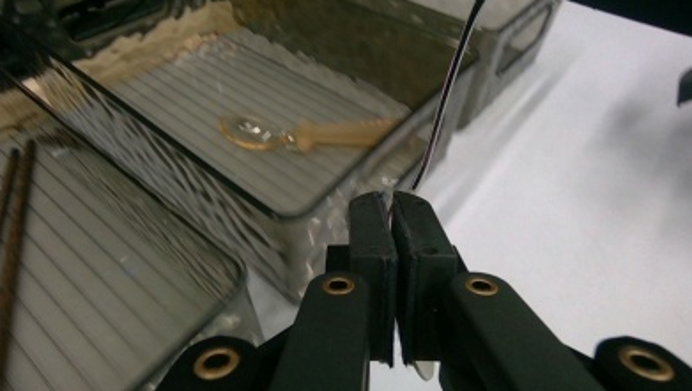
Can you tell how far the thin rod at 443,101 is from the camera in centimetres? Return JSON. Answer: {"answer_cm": 19.3}
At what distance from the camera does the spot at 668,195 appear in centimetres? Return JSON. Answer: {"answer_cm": 24.9}
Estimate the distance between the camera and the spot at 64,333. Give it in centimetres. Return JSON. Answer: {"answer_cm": 18.0}
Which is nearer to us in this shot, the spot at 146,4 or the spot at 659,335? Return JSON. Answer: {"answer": "spot at 659,335"}
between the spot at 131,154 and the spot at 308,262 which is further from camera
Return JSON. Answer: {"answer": "spot at 131,154"}
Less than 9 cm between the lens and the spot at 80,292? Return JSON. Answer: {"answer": false}
